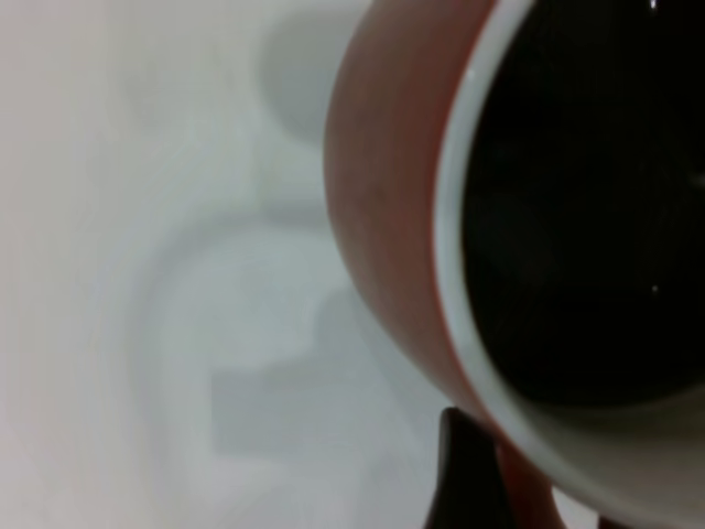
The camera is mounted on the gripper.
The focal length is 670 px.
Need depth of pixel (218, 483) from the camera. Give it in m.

Pixel (218, 483) sits about 0.176 meters away.

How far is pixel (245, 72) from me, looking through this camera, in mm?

152 millimeters from the camera.

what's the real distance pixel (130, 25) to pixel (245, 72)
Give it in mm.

Estimated: 26 millimeters.

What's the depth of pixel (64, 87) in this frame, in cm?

Depth: 14.9 centimeters.

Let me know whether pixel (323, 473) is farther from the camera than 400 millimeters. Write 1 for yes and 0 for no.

0

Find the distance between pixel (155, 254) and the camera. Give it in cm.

Approximately 16.0 centimeters.

